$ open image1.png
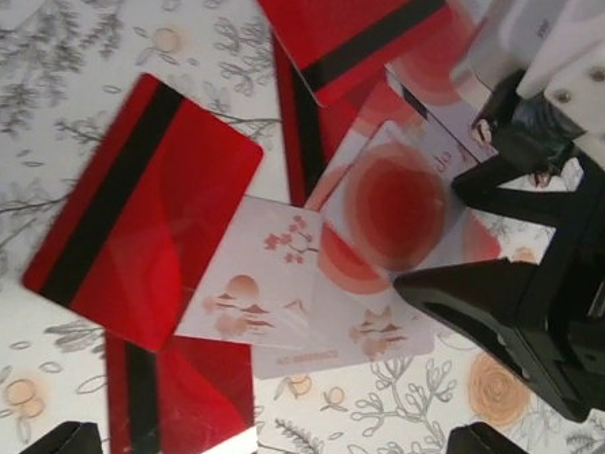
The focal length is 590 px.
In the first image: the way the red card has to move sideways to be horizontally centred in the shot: right.
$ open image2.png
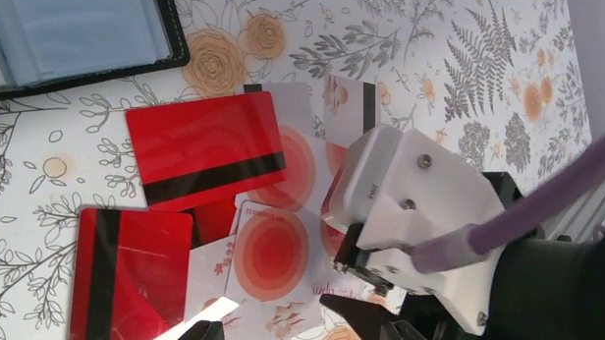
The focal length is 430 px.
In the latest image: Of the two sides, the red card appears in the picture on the left.
